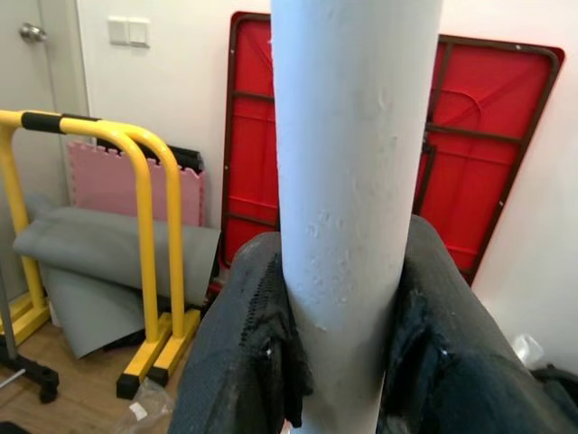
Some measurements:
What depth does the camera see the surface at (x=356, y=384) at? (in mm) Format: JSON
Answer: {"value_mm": 73}
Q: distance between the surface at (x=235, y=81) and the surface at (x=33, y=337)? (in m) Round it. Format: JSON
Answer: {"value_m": 1.00}
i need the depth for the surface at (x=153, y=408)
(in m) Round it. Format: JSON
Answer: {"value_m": 0.95}
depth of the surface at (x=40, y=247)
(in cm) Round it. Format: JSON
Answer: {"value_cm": 101}
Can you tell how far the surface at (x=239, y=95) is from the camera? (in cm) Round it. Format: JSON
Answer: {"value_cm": 104}
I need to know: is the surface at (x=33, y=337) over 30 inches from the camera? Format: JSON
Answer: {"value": true}
